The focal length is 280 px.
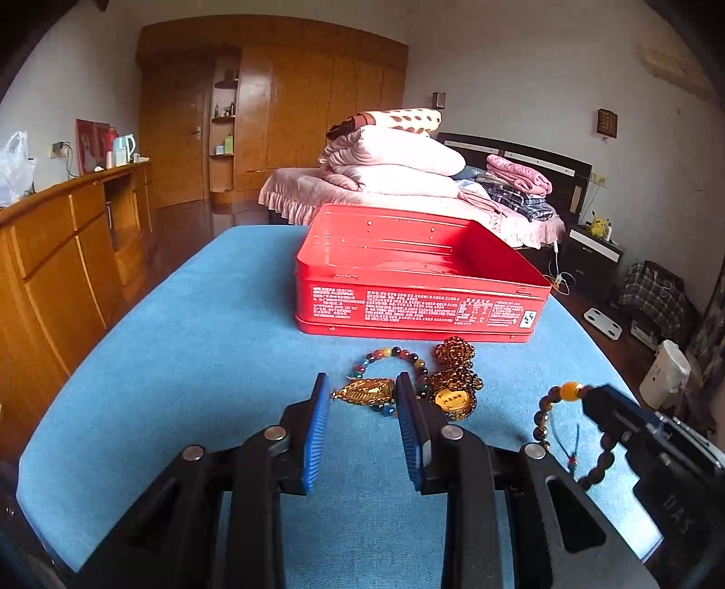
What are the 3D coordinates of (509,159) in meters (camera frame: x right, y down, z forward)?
(1.472, -1.495, 2.218)

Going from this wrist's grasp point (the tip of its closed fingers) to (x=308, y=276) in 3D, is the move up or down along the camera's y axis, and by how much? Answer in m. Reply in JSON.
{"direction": "up", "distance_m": 0.060}

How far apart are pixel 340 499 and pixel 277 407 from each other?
77 mm

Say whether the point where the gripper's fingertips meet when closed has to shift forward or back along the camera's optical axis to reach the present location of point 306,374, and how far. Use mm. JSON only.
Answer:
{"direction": "forward", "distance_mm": 76}

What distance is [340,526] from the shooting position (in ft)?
0.370

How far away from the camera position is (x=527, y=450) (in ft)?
0.201

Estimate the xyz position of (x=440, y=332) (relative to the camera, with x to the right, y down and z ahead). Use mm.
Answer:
(72, 21, 249)

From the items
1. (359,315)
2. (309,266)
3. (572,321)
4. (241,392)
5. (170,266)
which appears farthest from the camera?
(170,266)

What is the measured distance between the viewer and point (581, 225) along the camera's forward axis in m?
1.728

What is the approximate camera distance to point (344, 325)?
242mm

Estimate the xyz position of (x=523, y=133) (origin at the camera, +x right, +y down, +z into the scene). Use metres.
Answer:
(1.581, -1.719, 1.995)

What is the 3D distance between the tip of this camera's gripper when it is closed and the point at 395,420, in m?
0.065

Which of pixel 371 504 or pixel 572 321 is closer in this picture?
pixel 371 504

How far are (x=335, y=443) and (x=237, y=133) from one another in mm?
3489

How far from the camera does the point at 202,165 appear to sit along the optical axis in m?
2.865

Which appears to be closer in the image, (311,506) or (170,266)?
(311,506)

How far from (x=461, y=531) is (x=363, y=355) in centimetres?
18.9

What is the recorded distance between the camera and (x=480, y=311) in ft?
0.779

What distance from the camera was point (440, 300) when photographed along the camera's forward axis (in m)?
0.230

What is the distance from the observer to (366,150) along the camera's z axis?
1.048m

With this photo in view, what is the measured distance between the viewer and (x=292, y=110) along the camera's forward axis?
105.20 inches

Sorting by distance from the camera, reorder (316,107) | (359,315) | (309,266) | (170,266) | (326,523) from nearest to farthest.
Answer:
(326,523)
(309,266)
(359,315)
(170,266)
(316,107)

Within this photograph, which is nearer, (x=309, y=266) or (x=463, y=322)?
(x=309, y=266)

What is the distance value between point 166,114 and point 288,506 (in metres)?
4.168

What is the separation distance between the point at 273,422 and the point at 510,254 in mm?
322

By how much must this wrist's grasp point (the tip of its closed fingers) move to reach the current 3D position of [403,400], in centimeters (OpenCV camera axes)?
(1.6, 0.0, -2.8)

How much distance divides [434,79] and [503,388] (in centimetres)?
397.0
